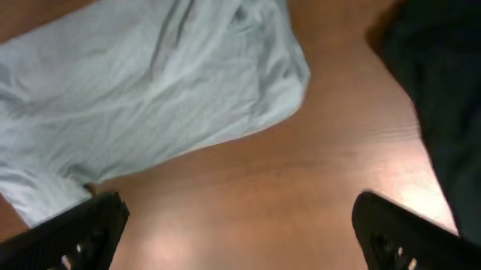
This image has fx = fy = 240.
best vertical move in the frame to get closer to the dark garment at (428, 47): up
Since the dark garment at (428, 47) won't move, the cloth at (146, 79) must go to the right in the image to meet it.
